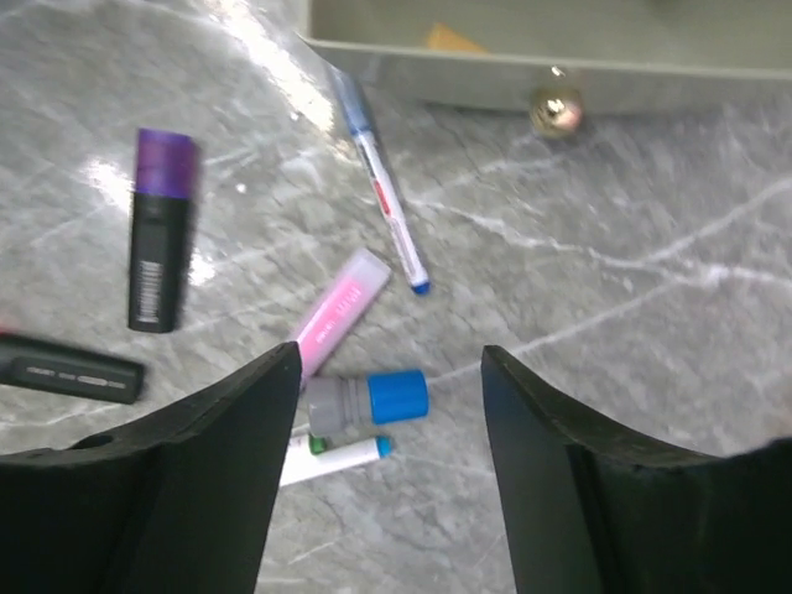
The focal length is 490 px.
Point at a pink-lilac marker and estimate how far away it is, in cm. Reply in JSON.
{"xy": [339, 309], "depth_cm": 26.5}
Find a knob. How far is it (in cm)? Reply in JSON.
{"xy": [556, 107], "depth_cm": 21.0}
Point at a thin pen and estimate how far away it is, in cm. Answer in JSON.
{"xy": [384, 192], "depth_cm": 26.1}
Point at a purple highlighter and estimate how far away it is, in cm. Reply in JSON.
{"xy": [161, 248], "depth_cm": 25.1}
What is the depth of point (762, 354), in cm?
30.6
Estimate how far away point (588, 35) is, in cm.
26.8
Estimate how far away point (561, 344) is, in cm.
29.3
